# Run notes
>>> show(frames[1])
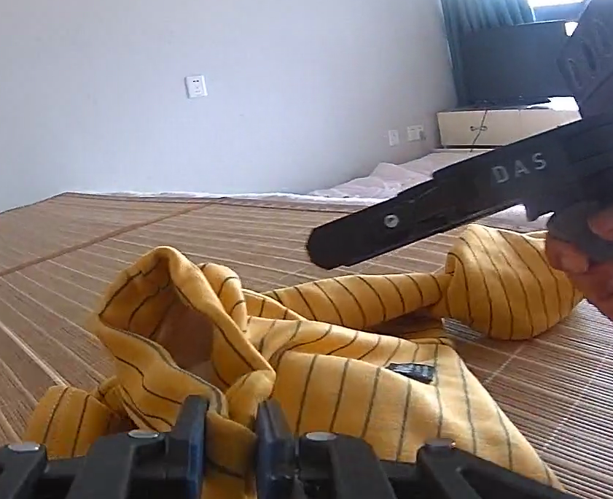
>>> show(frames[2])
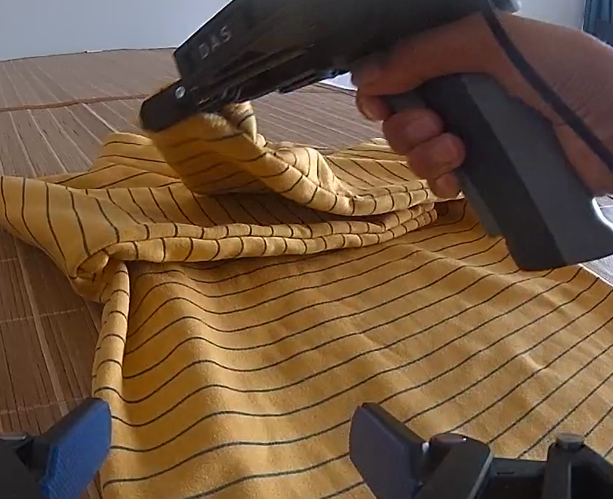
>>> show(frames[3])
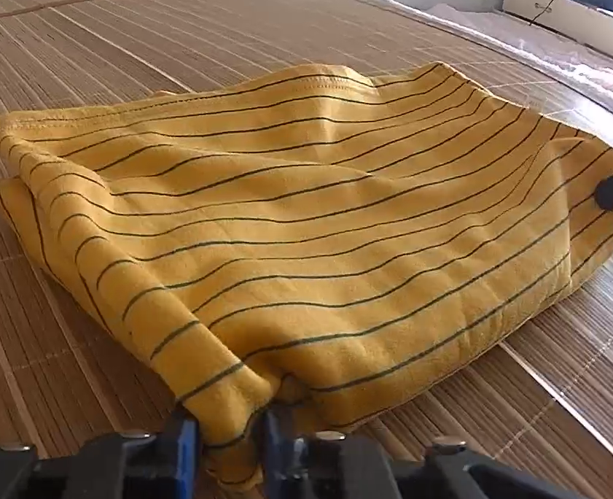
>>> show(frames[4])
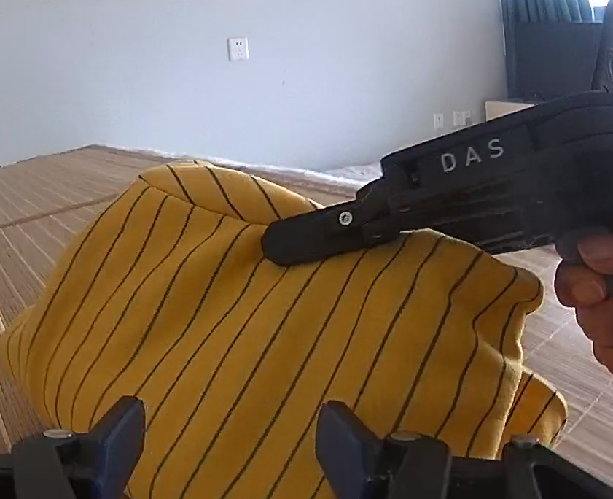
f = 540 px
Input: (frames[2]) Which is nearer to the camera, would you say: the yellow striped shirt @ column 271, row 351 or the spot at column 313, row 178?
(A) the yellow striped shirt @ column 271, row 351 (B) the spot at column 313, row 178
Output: (A)
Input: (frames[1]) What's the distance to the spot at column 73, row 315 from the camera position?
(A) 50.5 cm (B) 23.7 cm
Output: (A)
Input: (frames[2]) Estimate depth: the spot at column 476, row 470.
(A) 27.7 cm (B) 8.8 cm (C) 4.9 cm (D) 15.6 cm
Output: (B)
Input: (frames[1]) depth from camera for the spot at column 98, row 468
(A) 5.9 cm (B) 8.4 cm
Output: (B)
